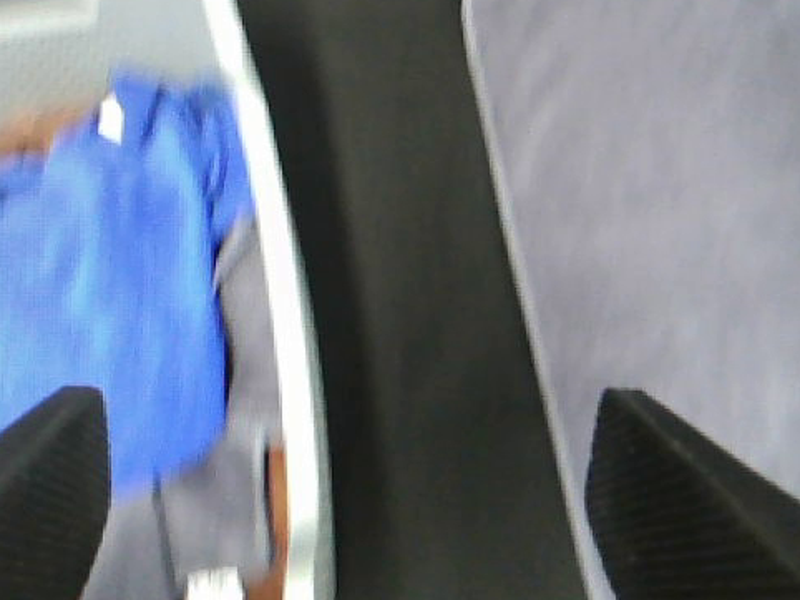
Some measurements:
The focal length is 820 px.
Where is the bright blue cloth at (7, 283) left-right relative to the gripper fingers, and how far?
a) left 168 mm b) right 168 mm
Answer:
a) left 168 mm
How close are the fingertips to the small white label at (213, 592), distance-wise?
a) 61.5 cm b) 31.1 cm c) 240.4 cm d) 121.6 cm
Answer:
b) 31.1 cm
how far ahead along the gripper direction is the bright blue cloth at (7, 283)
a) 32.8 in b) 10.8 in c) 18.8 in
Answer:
b) 10.8 in
